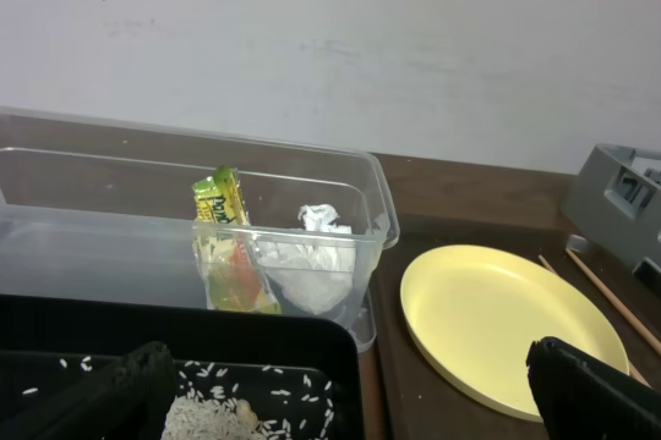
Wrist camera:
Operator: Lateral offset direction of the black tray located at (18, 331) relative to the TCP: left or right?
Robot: left
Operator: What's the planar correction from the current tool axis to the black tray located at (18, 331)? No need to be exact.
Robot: 0.21 metres to the left, 0.10 metres down
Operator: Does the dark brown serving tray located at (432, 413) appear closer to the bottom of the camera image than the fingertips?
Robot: yes
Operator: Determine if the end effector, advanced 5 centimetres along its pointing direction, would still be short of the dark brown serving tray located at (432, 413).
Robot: yes
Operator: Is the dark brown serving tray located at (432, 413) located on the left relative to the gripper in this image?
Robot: no
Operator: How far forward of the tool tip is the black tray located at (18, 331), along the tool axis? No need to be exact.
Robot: 0.12 metres
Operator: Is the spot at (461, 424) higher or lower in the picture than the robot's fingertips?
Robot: lower
